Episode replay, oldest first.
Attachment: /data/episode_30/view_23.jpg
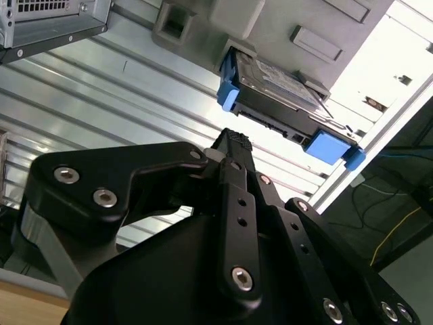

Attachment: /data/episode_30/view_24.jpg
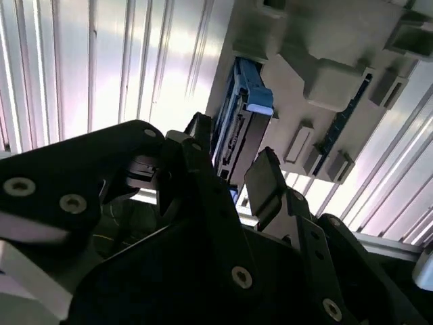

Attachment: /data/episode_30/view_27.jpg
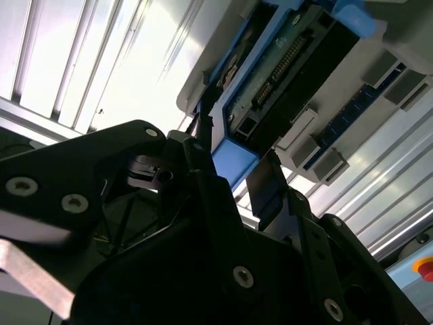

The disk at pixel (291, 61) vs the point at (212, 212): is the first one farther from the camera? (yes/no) yes
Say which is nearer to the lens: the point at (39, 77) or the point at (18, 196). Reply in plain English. Closer: the point at (18, 196)
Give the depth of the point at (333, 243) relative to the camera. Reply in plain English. Maybe 10.5 cm.
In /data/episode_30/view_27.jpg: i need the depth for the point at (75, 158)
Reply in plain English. About 7.7 cm.
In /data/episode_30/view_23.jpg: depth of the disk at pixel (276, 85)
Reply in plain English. Somewhere near 21.9 cm.
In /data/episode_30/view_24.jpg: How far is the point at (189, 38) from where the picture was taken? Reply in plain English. Roughly 29.9 cm.
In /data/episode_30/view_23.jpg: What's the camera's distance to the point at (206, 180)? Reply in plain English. Somewhere near 11.1 cm.
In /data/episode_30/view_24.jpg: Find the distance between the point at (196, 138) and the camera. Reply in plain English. It's about 12.0 cm away.
